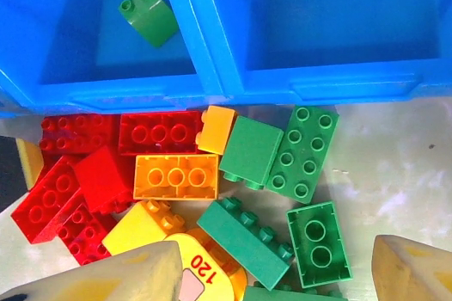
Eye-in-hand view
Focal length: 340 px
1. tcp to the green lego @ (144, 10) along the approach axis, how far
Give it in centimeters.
20.1 cm
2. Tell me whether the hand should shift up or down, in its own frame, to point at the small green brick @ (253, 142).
down
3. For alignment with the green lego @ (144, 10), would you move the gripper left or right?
left
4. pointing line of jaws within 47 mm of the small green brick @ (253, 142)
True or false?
true
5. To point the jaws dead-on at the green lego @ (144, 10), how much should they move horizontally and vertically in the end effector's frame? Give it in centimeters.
left 9.9 cm and up 4.3 cm
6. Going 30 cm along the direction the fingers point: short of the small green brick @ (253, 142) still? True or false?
false
